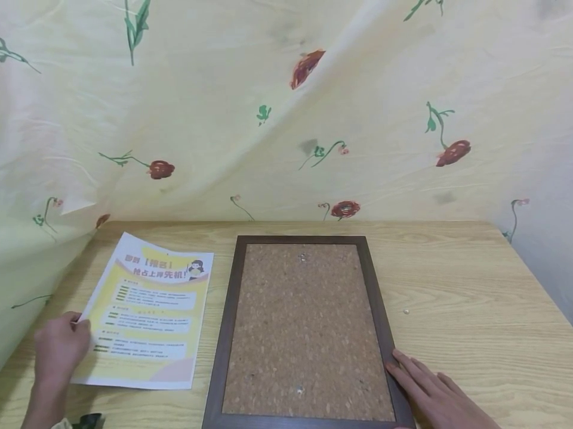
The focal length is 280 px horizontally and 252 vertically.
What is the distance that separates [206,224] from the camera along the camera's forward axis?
2.434ft

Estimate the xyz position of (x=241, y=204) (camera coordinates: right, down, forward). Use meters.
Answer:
(-0.111, -0.026, 0.689)

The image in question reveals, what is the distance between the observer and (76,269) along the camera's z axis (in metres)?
0.626

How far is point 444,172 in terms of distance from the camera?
602 millimetres

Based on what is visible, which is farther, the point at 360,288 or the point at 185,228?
the point at 185,228

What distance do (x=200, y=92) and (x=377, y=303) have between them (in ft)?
1.677

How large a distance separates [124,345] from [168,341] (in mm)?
70

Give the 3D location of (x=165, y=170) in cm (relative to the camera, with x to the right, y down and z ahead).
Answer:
(-26.0, -10.4, 59.4)

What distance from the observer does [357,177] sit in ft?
2.010

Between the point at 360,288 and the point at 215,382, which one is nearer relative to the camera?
the point at 215,382

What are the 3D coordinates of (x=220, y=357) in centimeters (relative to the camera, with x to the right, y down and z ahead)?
(-11.1, 26.8, 47.3)

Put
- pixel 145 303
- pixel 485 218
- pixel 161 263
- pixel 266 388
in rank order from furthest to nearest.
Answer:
pixel 485 218 → pixel 161 263 → pixel 145 303 → pixel 266 388

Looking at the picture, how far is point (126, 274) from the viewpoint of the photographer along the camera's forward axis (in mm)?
555

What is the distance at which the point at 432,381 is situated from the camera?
0.419 meters

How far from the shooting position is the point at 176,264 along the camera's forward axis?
62.7cm

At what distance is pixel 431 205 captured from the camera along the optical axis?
688 mm

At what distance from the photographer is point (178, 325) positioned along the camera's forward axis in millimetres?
528

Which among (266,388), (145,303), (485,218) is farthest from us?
(485,218)

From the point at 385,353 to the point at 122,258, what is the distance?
53.1 cm

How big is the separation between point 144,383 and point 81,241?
0.387 metres

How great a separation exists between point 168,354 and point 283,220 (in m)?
0.410

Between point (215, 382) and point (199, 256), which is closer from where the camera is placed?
point (215, 382)

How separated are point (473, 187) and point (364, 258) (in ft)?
0.965
